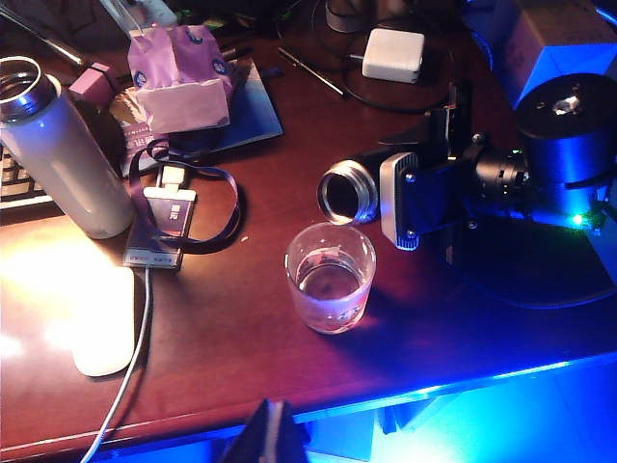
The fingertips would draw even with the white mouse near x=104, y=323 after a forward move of 27.5 centimetres.
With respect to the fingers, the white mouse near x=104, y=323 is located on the left.
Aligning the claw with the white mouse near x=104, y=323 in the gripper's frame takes 20.6 centimetres left and 21.4 centimetres down.
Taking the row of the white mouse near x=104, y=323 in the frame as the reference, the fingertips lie below it.
